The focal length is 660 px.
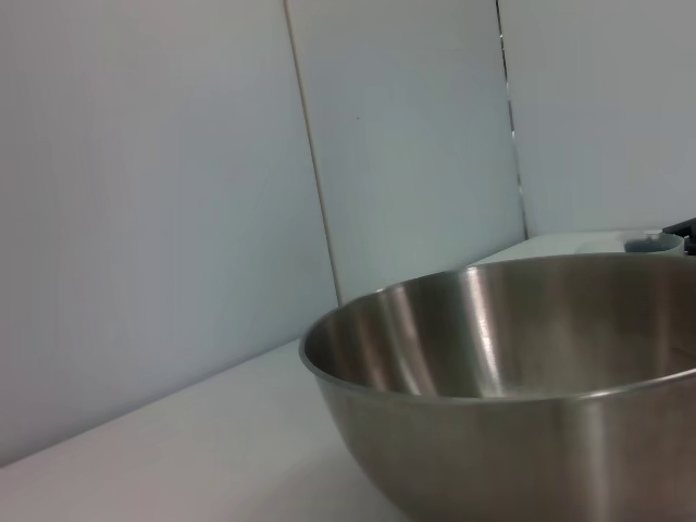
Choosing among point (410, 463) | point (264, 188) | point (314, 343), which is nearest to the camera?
point (410, 463)

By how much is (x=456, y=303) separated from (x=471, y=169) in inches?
19.91

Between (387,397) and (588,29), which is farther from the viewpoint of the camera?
(588,29)

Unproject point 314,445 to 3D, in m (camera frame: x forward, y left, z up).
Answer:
(0.421, 0.016, -0.115)

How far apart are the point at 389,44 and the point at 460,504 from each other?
0.63 metres

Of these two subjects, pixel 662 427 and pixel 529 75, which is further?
pixel 529 75

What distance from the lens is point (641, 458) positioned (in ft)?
0.70

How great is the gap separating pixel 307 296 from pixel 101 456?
275 mm

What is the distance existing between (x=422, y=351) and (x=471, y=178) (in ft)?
1.73

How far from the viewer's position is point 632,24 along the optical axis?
30.73 inches

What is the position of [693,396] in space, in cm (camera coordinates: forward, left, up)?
(20.8, -10.9, -4.1)

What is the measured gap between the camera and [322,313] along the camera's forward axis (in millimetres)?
703

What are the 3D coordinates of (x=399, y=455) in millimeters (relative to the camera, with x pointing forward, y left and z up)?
(241, -21, -69)

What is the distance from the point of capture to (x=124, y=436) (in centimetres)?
50.1

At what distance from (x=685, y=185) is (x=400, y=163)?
0.33 m

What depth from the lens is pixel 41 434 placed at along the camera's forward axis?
51.5cm

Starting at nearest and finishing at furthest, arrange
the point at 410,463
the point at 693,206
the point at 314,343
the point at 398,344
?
1. the point at 410,463
2. the point at 314,343
3. the point at 398,344
4. the point at 693,206

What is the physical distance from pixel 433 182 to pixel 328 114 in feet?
0.60

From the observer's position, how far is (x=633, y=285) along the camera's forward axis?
36.1 cm

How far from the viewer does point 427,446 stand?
0.23m

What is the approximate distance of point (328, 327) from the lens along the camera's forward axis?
353mm

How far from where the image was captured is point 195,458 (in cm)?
43.7

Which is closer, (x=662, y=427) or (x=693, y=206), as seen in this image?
(x=662, y=427)
